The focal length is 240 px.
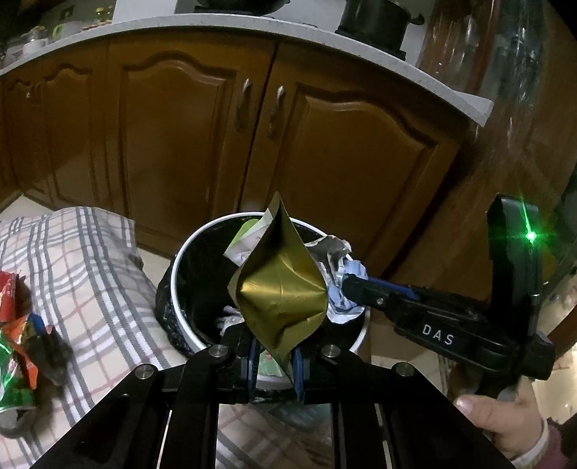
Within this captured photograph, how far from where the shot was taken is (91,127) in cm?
50.2

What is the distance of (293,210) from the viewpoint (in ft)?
2.01

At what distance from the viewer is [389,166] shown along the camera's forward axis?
1.663 feet

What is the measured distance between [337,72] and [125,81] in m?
0.51

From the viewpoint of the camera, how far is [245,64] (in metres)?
0.40

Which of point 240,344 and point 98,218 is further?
point 98,218

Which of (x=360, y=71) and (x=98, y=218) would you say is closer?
(x=98, y=218)

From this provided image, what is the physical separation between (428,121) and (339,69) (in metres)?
0.22

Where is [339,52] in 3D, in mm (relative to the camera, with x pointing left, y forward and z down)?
(-105, 370, -353)

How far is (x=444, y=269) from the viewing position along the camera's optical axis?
57.5 cm

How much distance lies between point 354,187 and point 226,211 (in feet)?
1.10

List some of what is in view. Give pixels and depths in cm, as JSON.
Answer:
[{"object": "white-rimmed bin", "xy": [182, 260], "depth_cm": 21.9}, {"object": "gold-backed green pouch", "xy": [280, 296], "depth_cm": 7.5}]

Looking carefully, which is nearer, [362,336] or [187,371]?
[187,371]

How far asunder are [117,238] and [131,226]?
4.9cm

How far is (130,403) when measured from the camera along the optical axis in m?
0.04

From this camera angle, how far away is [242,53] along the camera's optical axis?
1.277ft

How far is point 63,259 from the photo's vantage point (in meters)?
0.18

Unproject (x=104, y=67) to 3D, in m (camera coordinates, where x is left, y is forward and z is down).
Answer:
(0.477, 0.388, -0.458)
